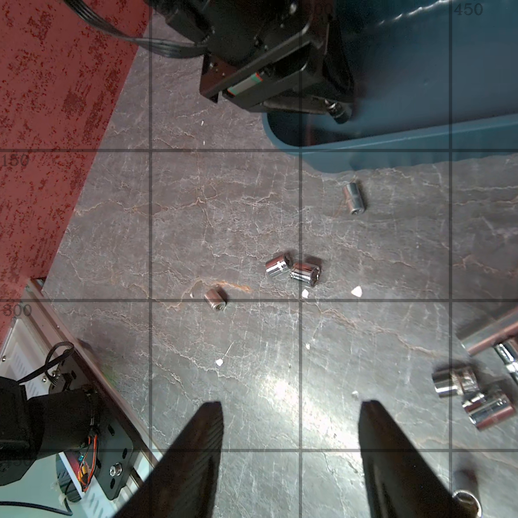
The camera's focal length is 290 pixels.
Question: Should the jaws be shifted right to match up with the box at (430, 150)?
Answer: Yes.

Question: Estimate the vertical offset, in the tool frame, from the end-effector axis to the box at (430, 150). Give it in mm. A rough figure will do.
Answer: up 57

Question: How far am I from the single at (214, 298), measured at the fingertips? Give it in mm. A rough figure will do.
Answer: 223

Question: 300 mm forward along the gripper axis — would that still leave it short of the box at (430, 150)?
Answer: No.

